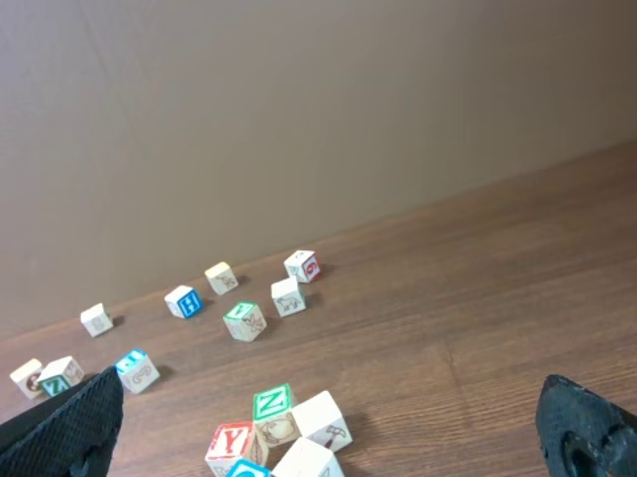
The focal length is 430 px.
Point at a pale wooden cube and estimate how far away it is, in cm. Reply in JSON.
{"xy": [235, 444], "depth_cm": 30.4}
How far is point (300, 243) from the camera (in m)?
0.64
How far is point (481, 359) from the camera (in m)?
0.34
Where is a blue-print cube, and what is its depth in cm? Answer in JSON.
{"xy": [138, 372], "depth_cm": 44.0}
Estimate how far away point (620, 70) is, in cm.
55.9
